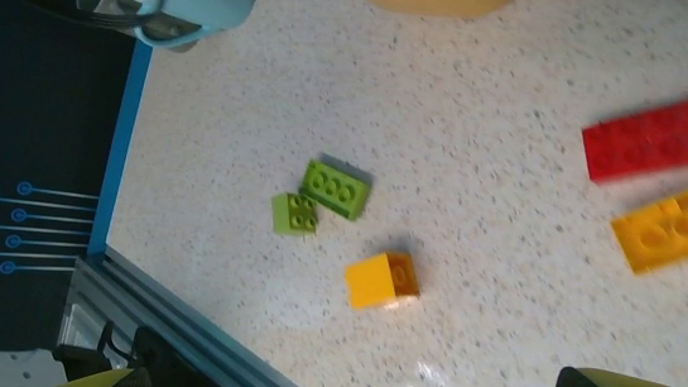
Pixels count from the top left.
If a pan meant to centre the long orange-yellow brick at <684, 221> went the wrong way, which edge of the view would the long orange-yellow brick at <684, 221> drift toward, left or right?
Right

Put a dot at the midpoint of the small yellow brick at <381, 278> and the flat red brick at <655, 137>: is the small yellow brick at <381, 278> to the dot's right or left?
Left

If only the left half of the picture were kept, would the long orange-yellow brick at <684, 221> be cropped out?
Yes

To push the small yellow brick at <381, 278> away from the flat red brick at <655, 137>, should I put my hand on the left or right side of the small yellow brick at <381, 278>, as seen from the camera?
Right

